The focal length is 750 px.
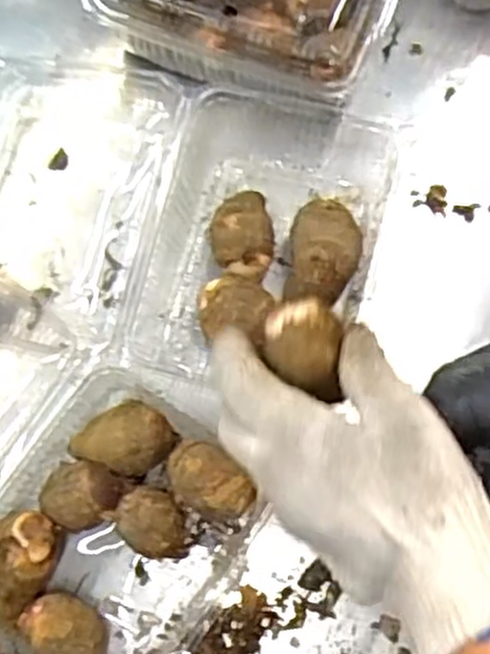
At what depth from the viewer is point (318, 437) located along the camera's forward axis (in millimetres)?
291

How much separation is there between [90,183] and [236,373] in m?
0.22

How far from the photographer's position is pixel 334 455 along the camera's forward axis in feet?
0.94

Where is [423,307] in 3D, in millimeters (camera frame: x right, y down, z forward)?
(109, -11, 463)

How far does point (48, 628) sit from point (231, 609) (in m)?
0.10

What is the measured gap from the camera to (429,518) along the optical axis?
0.28m

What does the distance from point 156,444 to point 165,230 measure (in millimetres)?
122

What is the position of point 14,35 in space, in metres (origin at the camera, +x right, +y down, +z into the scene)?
(-0.154, -0.192, 0.519)

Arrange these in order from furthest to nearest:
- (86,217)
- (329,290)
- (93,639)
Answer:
1. (86,217)
2. (329,290)
3. (93,639)

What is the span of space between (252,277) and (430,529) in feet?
0.68

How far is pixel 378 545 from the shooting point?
0.915ft

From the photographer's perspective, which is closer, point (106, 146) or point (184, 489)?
point (184, 489)

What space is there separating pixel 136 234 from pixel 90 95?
0.366ft

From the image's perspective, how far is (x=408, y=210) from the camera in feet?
1.58

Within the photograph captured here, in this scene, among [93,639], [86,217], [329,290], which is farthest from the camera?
[86,217]

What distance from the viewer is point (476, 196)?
48.1cm

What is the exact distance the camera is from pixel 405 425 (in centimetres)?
29.6

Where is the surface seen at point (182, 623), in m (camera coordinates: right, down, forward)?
(-0.035, 0.168, 0.414)

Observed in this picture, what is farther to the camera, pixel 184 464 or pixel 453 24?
pixel 453 24

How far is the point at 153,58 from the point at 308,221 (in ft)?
0.52

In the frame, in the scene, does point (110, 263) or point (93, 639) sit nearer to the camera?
point (93, 639)

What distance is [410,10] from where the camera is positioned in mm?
511

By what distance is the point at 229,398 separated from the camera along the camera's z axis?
32.4 cm
